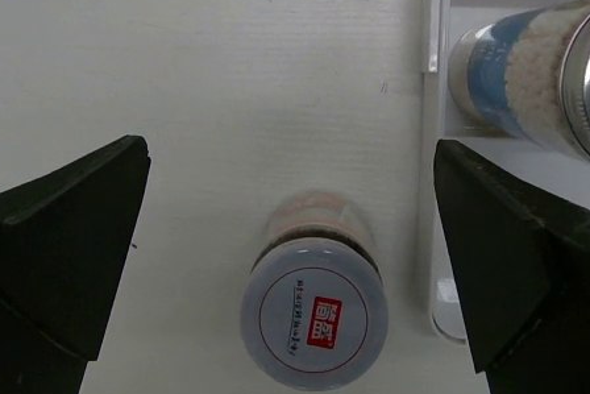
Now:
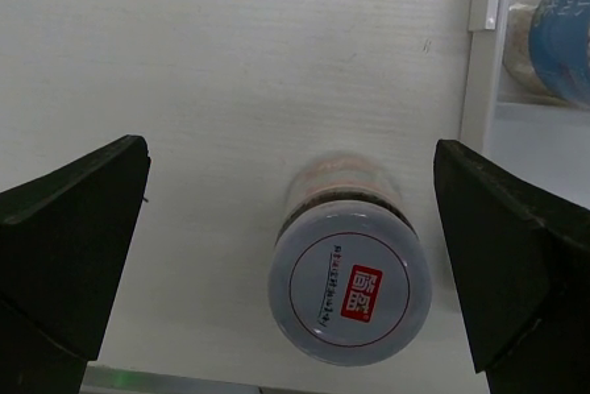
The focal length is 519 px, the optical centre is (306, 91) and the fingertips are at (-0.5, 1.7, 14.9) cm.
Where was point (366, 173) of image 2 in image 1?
[333, 209]
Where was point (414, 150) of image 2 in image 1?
[378, 184]
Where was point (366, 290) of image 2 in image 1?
[328, 319]
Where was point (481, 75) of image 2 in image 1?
[431, 113]
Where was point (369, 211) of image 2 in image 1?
[327, 247]
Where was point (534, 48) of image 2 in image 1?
[471, 87]
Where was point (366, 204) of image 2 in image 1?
[325, 241]
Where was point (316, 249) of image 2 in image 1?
[282, 283]
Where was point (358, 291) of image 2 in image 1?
[321, 321]
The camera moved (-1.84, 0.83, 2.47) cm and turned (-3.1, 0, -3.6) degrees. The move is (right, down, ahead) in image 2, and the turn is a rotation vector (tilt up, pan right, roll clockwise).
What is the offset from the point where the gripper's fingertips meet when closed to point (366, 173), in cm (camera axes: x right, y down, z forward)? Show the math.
Same point in image 1: (333, 209)
Lens distortion: small
Without the rotation = (333, 209) rotated by (3.1, 0, 3.6) degrees = (326, 181)
Parallax in x = 326 - 366 = -40 px
Pixels from centre = 326 - 306 = 20 px
Depth = (focal length · move right - pixels from centre · move ahead) / parallax = (519 · (-1.84) - 20 · 2.47) / (-40) = (-954.96 - 49.4) / (-40) = -1004.36 / (-40) = 25.1 cm
Right of the camera = (x - centre x) · depth / focal length = (366 - 306) · 25.1 / 519 = 2.9 cm
Down from the camera = (y - centre y) · depth / focal length = (173 - 91) · 25.1 / 519 = 4.0 cm
From the fingertips = (right, down, depth) - fingertips = (2.9, 4.0, 25.1) - (-0.5, 1.7, 14.9) = (3.4, 2.3, 10.2) cm
Between the fingers? no
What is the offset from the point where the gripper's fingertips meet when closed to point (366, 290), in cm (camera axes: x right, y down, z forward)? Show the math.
Same point in image 1: (328, 319)
Lens distortion: small
Without the rotation = (328, 319) rotated by (3.1, 0, 3.6) degrees = (314, 287)
Parallax in x = 314 - 366 = -52 px
Pixels from centre = 314 - 306 = 8 px
Depth = (focal length · move right - pixels from centre · move ahead) / parallax = (519 · (-1.84) - 8 · 2.47) / (-52) = (-954.96 - 19.76) / (-52) = -974.72 / (-52) = 18.7 cm
Right of the camera = (x - centre x) · depth / focal length = (366 - 306) · 18.7 / 519 = 2.2 cm
Down from the camera = (y - centre y) · depth / focal length = (290 - 91) · 18.7 / 519 = 7.2 cm
From the fingertips = (right, down, depth) - fingertips = (2.2, 7.2, 18.7) - (-0.5, 1.7, 14.9) = (2.7, 5.5, 3.8) cm
Between the fingers? no
